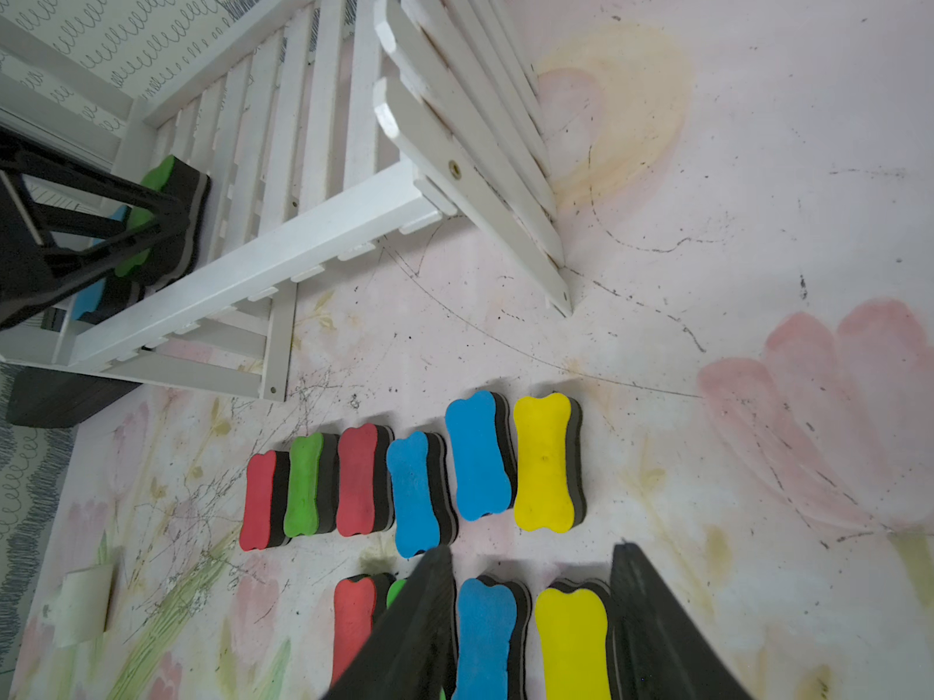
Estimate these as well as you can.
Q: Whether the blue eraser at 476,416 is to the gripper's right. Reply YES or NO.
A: NO
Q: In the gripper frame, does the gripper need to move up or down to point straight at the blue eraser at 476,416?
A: down
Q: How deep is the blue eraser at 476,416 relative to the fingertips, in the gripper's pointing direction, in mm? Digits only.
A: 145
